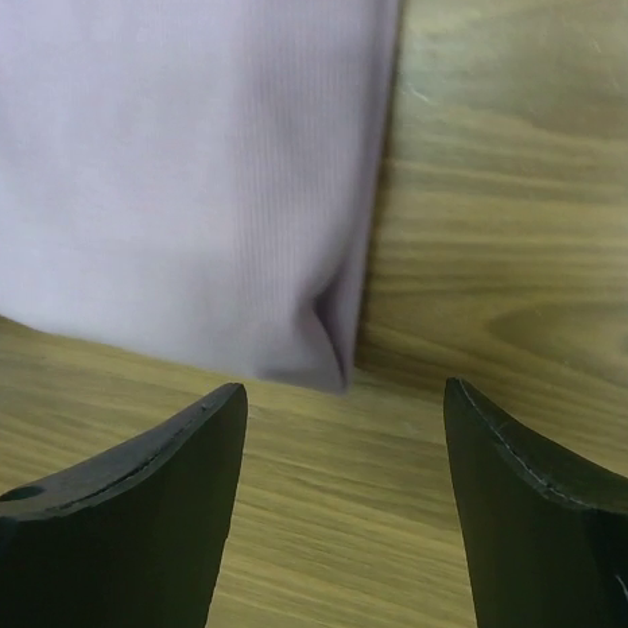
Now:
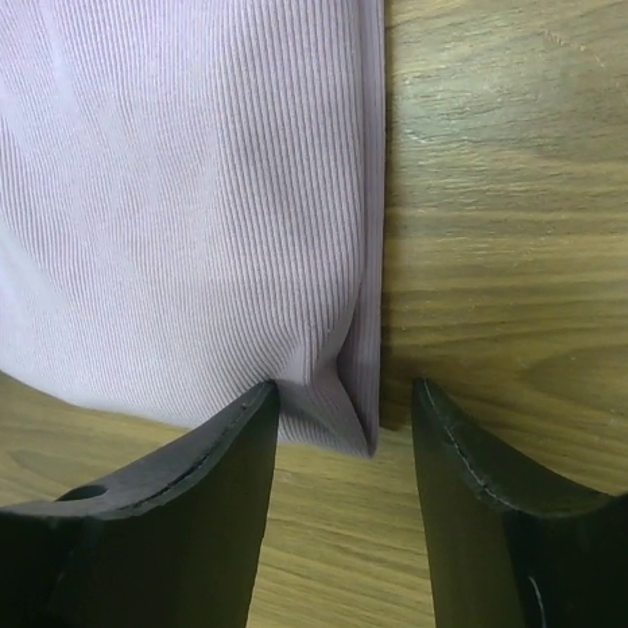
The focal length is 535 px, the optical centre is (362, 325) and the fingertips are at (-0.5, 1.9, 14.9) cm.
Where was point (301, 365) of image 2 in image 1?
[285, 308]
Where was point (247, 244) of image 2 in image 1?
[248, 181]
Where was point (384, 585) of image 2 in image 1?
[338, 515]
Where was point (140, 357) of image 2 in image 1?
[119, 287]
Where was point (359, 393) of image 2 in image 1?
[339, 338]
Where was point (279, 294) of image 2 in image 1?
[274, 235]
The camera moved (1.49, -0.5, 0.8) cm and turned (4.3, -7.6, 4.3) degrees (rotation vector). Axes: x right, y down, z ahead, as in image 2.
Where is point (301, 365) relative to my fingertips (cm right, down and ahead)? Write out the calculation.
In image 1: (285, 308)
Lens distortion: small
With the camera's turn undone = (285, 308) rotated by (-4.3, 7.6, -4.3) degrees = (357, 351)
Shift in x = 357 - 301 = 56 px
Pixels from centre = 357 - 362 = -5 px
Depth = (focal length * move right - pixels from centre * move ahead) / shift = (535 * 1.49 - (-5) * 0.8) / 56 = (797.15 - (-4)) / 56 = 801.15 / 56 = 14.3 cm
Right of the camera = (x - centre x) * depth / focal length = (301 - 362) * 14.3 / 535 = -1.6 cm
Down from the camera = (y - centre y) * depth / focal length = (365 - 325) * 14.3 / 535 = 1.1 cm
From the fingertips = (right, down, depth) - fingertips = (-1.6, 1.1, 14.3) - (-0.5, 1.9, 14.9) = (-1.1, -0.8, -0.6) cm
Would closing now pinch that exact spot? maybe
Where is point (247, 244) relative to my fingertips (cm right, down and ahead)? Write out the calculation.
In image 1: (248, 181)
Lens distortion: small
With the camera's turn undone = (248, 181) rotated by (-4.3, 7.6, -4.3) degrees = (313, 232)
Shift in x = 313 - 247 = 66 px
Pixels from centre = 313 - 362 = -49 px
Depth = (focal length * move right - pixels from centre * move ahead) / shift = (535 * 1.49 - (-49) * 0.8) / 66 = (797.15 - (-39.2)) / 66 = 836.35 / 66 = 12.7 cm
Right of the camera = (x - centre x) * depth / focal length = (247 - 362) * 12.7 / 535 = -2.7 cm
Down from the camera = (y - centre y) * depth / focal length = (244 - 325) * 12.7 / 535 = -1.9 cm
From the fingertips = (right, down, depth) - fingertips = (-2.7, -1.9, 12.7) - (-0.5, 1.9, 14.9) = (-2.2, -3.8, -2.2) cm
Would closing now pinch that exact spot? no
